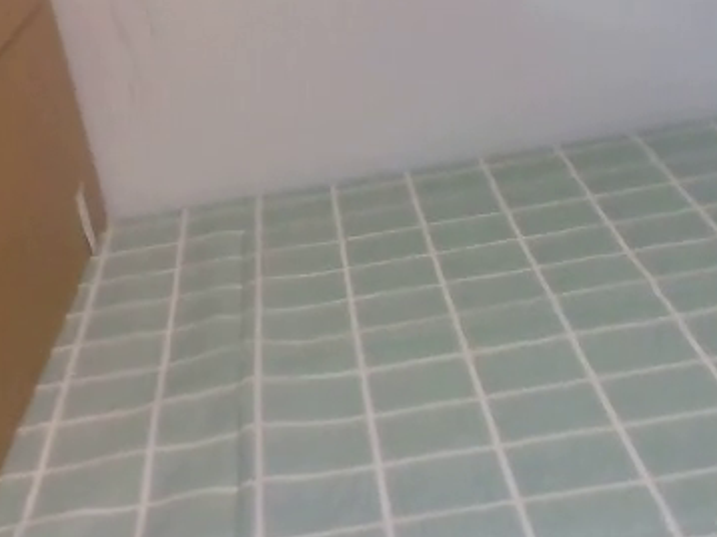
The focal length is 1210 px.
Distance from the pale wall at pixel column 483, row 15 to the surface at column 469, row 187? Give it in mm. Leave out the unit. -> 103
Distance between the surface at column 427, row 319 and the surface at column 275, row 127 please
Give it in mm. Leave out the unit. -> 231
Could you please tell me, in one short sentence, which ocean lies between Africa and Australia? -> The Indian Ocean lies between Africa and Australia.
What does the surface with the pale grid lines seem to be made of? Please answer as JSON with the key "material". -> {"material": "fabric"}
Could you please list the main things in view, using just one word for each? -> Wall, cloth, panel
The surface at column 449, row 465 closer than the surface at column 419, row 193? Write 1 for yes and 0 for no. -> 1
Quick one: depth of the pale wall at pixel column 483, row 15? Give it in mm. Leave out the unit. -> 741
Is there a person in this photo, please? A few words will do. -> No, nobody is visible.
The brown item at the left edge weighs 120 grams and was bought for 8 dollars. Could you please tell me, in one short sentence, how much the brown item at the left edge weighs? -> The brown item weighs 120 grams.
